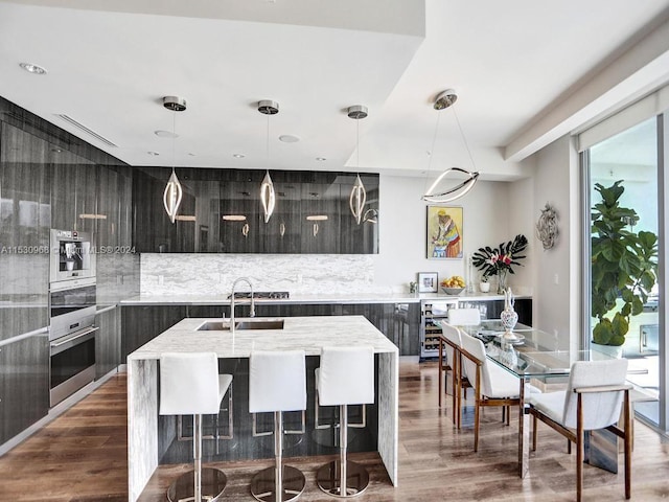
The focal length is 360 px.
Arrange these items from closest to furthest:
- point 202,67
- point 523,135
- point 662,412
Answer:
point 202,67 → point 662,412 → point 523,135

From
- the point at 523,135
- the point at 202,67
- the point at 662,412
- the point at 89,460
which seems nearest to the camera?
the point at 202,67

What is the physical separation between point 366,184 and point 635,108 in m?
2.95

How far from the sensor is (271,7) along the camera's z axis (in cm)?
177

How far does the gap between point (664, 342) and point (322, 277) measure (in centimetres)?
379

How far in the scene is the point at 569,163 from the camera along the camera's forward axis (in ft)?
14.1

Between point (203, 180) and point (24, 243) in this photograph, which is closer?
point (24, 243)

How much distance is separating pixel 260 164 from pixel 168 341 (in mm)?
2792

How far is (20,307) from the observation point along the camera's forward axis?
9.24 ft

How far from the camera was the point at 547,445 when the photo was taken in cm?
284

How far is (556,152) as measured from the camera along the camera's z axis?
4.56 metres

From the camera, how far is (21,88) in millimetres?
2451

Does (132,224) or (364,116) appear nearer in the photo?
(364,116)

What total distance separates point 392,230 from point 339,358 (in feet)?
11.7

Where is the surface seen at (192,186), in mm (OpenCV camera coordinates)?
(-1880, -853, 4777)

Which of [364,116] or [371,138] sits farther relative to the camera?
[371,138]

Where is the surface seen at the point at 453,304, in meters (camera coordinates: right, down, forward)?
(1.63, 0.74, 4.93)

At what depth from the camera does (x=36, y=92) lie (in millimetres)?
2516

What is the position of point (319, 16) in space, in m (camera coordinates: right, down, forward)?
(-0.08, -1.17, 1.79)

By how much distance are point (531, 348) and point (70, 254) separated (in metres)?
4.23

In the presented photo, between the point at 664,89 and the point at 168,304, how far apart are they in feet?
18.0

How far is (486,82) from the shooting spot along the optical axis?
3.17 m

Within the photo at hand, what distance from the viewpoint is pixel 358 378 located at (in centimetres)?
219
